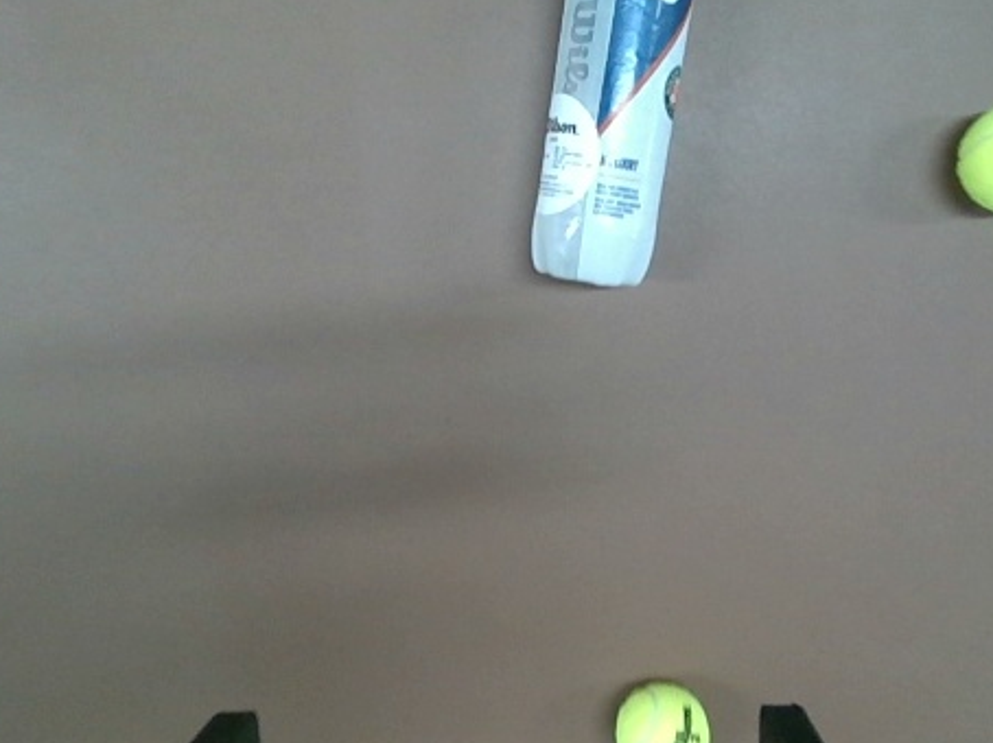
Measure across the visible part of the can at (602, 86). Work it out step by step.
Physical size ≈ 7.2 cm
Edge pixels: (553, 79), (677, 97)
Size in the image = √((677 - 553)² + (97 - 79)²) = 125 px
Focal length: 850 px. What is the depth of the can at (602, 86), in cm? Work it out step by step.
Depth = focal length · physical size / size in the image = 850 · 7.2 / 125 = 49.0 cm
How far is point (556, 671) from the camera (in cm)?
63.6
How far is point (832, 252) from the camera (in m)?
0.560
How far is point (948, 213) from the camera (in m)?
0.554
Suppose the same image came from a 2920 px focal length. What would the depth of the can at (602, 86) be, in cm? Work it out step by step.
Depth = focal length · physical size / size in the image = 2920 · 7.2 / 125 = 168.2 cm
